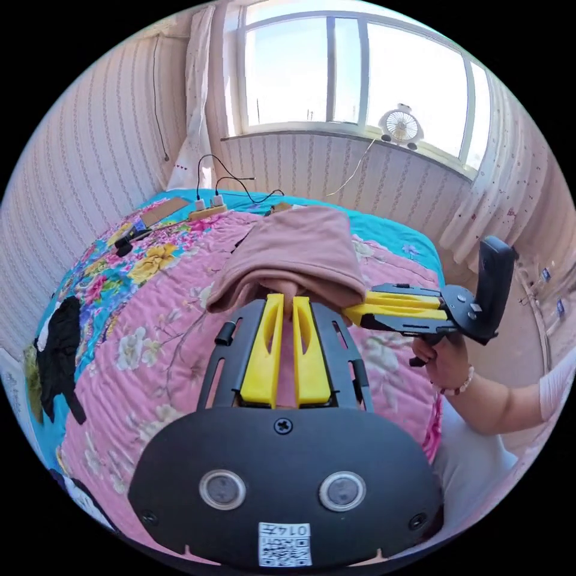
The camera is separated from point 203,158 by 111.8 centimeters.
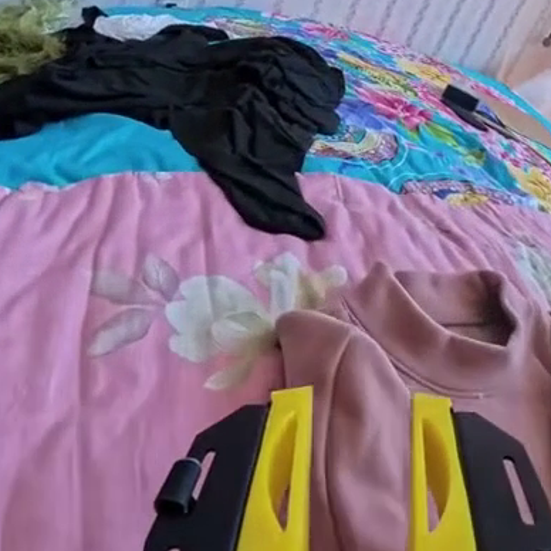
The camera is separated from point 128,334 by 28.4 centimeters.
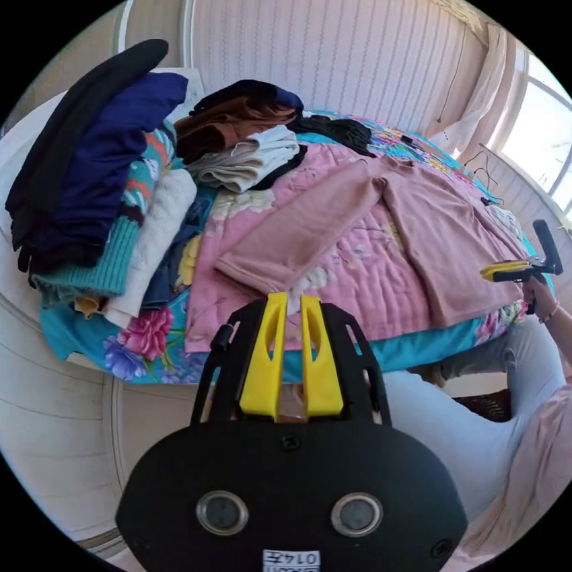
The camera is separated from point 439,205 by 49.4 centimeters.
